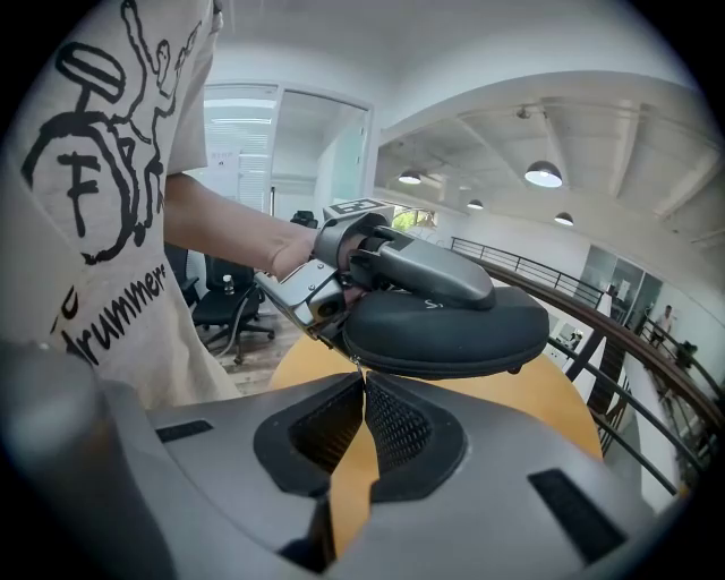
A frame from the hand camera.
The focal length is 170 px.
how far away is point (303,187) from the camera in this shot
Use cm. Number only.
337.0

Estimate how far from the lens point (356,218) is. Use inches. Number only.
5.7

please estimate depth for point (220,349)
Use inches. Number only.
46.7

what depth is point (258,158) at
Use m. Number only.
1.183

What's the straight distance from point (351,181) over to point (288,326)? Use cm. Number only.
176.6

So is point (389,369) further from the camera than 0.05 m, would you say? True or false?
True.

